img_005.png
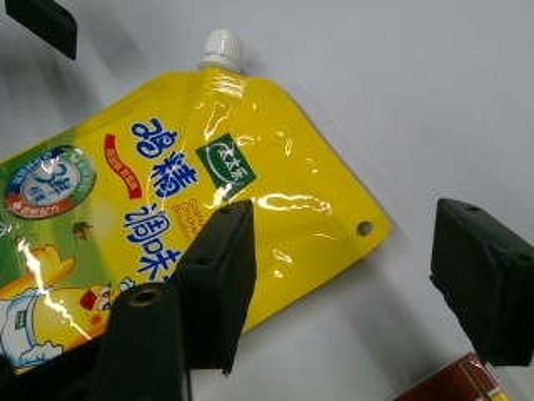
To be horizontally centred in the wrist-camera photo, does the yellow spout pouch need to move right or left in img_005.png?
Right.

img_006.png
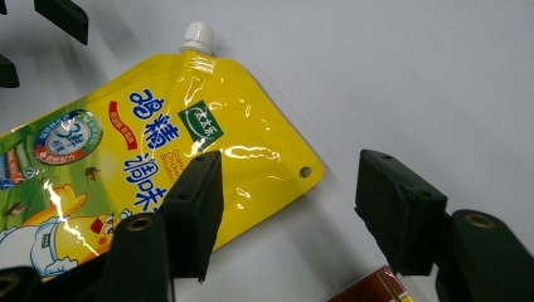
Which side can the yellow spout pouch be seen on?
Left.

